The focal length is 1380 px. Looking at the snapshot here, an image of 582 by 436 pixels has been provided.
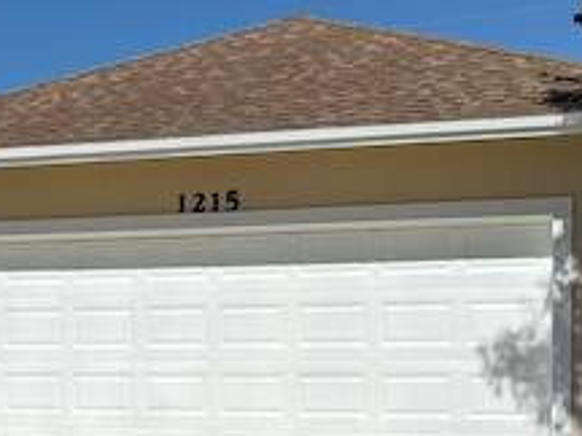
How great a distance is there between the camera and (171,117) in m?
11.9

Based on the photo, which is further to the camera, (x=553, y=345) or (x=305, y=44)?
(x=305, y=44)

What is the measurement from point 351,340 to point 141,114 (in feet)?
9.06

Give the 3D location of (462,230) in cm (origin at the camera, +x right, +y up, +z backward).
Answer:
(137, -9, -1115)

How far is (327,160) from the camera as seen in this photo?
11323 millimetres

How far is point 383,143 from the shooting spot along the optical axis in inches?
425

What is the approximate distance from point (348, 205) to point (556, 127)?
1.88m

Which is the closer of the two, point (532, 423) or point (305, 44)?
point (532, 423)

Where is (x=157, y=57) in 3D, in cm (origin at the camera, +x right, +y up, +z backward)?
(-141, 169, -1443)

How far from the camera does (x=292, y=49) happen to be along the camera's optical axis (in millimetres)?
13831

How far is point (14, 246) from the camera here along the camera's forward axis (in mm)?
12317

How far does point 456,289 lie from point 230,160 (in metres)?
2.17

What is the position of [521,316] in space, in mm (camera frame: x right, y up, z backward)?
(1804, -768, -10981)

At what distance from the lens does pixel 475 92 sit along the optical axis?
11.3 metres

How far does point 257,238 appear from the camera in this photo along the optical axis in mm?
11702

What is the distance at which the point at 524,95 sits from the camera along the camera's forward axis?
11.0 meters

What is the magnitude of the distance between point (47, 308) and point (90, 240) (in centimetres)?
73

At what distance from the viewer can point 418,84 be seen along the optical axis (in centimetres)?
1178

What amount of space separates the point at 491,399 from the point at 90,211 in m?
3.78

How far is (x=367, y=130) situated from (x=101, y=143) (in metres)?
2.28
